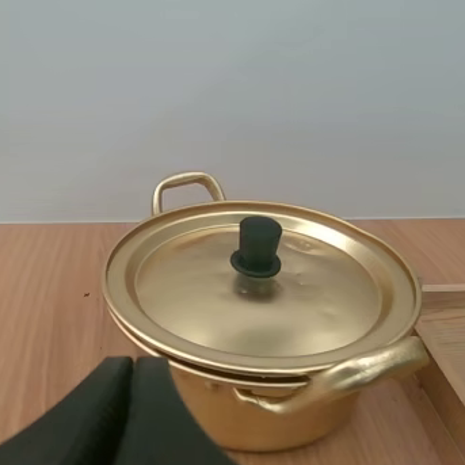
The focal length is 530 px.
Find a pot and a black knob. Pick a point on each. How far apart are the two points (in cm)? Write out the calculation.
Pot: at (278, 309), depth ≈ 25.7 cm
Black knob: at (254, 259), depth ≈ 27.6 cm
Offset in the image plane ≈ 2.6 cm
Depth offset = 27.6 - 25.7 = 1.9 cm
Distance = √(offset in the image plane² + depth offset²) = √(2.6² + 1.9²) = 3.2 cm
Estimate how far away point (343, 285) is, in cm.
28.1
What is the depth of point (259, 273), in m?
0.277
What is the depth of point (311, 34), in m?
0.418
